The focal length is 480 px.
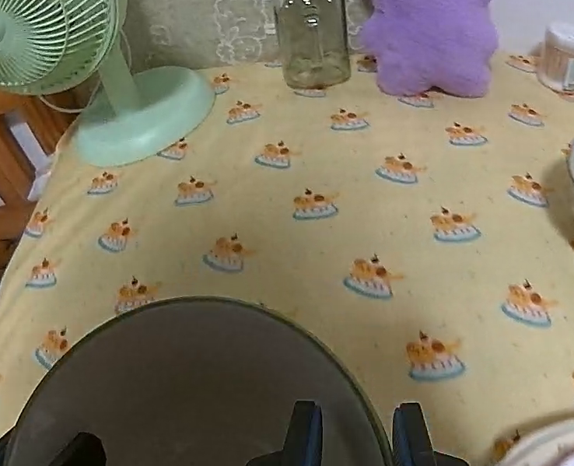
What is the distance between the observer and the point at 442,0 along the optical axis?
1.344ft

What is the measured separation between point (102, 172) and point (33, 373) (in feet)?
0.750

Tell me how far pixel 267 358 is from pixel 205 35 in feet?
1.752

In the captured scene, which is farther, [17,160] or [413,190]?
[17,160]

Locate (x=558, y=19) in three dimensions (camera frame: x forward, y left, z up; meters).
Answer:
(0.490, -0.323, 0.281)

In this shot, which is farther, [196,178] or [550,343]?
[196,178]

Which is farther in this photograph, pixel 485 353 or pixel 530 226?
pixel 530 226

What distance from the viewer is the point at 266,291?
353mm

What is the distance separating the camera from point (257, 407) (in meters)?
0.135

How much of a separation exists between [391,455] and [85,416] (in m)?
0.100

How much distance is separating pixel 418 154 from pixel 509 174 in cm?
8.5

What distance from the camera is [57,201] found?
0.469m

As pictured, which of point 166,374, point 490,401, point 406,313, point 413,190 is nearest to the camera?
point 166,374

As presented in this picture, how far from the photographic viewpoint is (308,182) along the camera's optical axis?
1.381ft

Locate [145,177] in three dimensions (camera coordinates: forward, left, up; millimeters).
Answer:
(466, 143, 57)

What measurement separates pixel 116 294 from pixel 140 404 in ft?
0.816

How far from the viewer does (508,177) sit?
15.29 inches

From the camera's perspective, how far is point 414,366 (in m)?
0.294

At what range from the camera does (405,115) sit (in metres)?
0.464

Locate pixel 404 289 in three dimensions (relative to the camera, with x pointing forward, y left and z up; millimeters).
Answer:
(334, -83, -40)

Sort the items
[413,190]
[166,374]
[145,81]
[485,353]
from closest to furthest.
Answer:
[166,374], [485,353], [413,190], [145,81]

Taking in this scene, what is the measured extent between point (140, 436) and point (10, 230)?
85.2 cm

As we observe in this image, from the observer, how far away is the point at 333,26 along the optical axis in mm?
458
